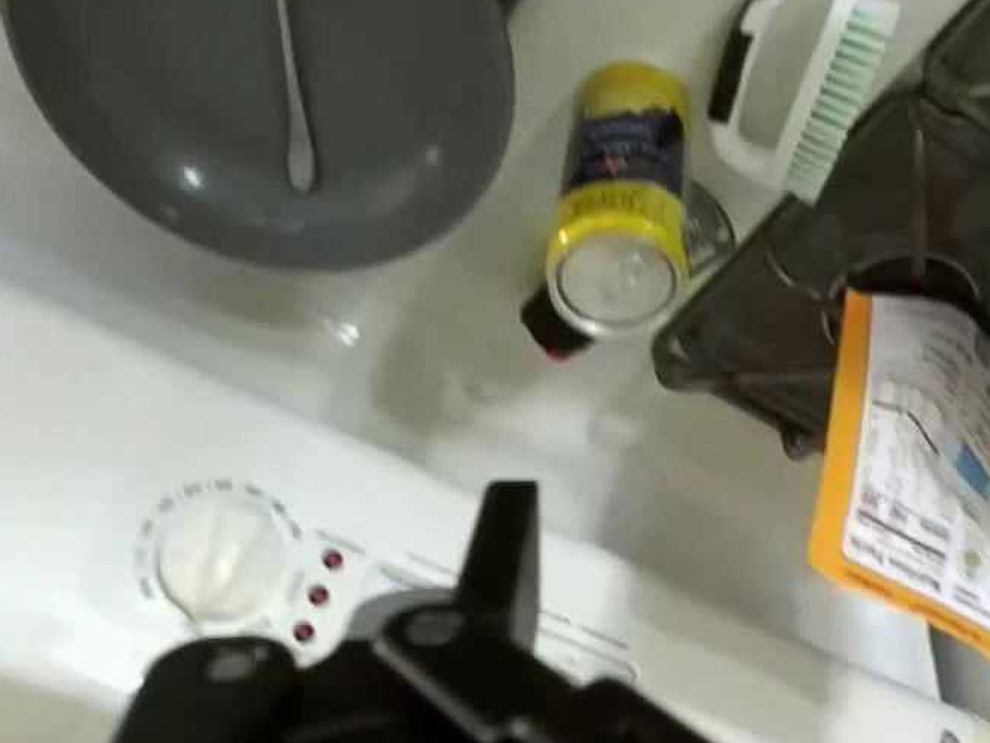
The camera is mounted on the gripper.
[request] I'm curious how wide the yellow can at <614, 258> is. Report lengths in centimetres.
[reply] 5 cm
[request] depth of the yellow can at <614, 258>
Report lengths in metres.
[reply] 0.43 m
